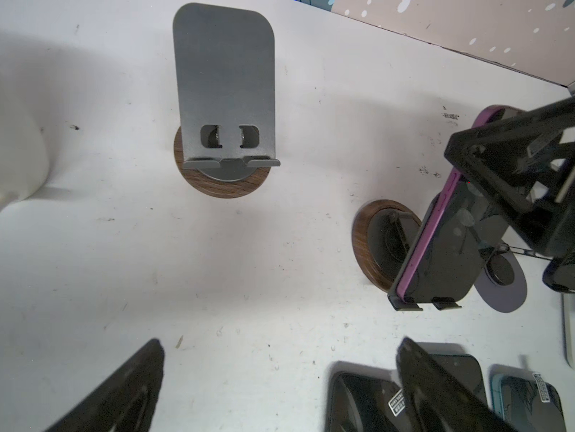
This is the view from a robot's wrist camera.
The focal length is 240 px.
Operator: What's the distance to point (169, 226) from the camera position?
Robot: 0.201 metres
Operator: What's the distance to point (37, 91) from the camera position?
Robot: 0.204 metres
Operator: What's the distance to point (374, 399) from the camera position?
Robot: 0.198 metres
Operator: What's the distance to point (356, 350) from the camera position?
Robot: 0.215 metres
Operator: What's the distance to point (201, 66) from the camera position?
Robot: 0.161 metres
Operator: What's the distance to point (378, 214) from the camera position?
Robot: 0.255 metres
